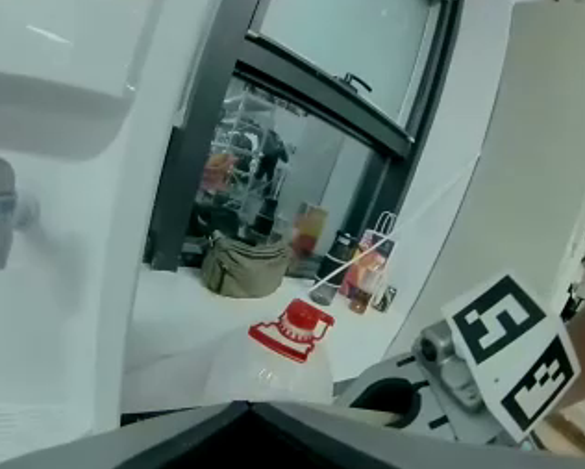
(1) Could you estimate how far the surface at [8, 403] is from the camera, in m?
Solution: The surface at [8, 403] sits about 0.15 meters away.
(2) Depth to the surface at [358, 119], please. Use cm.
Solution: Depth: 101 centimeters.
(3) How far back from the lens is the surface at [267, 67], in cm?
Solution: Depth: 76 centimeters.
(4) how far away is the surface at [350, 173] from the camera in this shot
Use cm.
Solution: Estimated at 137 centimeters.
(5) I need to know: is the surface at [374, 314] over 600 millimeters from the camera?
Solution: yes
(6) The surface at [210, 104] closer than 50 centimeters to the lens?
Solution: no
